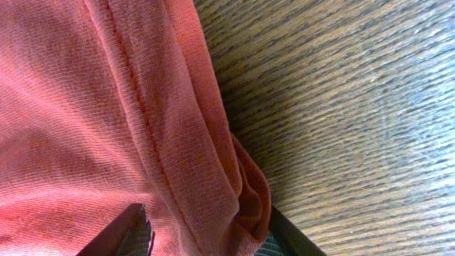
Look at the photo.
lateral move to align with the red fabric at pixel (55, 122)	Left by 4.3 cm
jaw tips to the red fabric at pixel (55, 122) forward along the tool axis	1.4 cm
